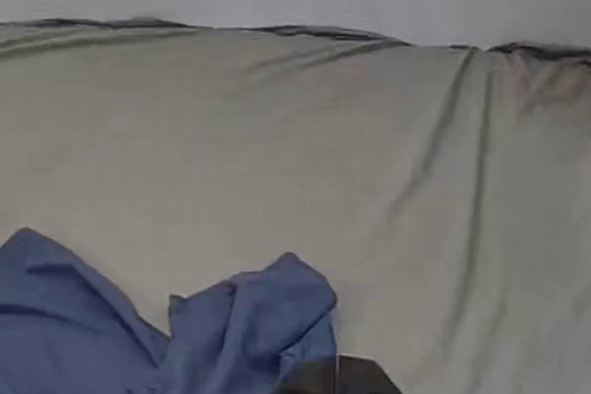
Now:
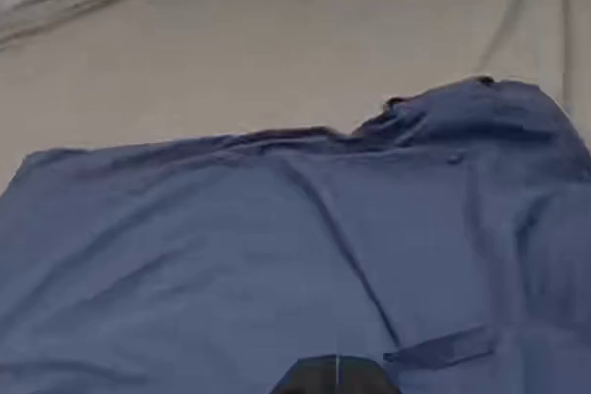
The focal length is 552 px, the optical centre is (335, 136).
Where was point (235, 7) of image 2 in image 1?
[155, 91]
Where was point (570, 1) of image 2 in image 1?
[485, 153]
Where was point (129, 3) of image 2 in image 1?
[48, 57]
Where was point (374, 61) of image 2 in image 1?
[288, 186]
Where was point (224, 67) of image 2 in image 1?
[136, 159]
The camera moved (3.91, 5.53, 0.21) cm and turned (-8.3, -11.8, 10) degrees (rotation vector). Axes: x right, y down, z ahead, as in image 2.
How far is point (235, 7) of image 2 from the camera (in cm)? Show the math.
Match in image 1: (155, 91)
Lens distortion: too large to triangulate
Estimated depth ≈ 98.0 cm
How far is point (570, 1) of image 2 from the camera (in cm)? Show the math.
Match in image 1: (485, 153)
Lens distortion: too large to triangulate
Estimated depth ≈ 75.2 cm
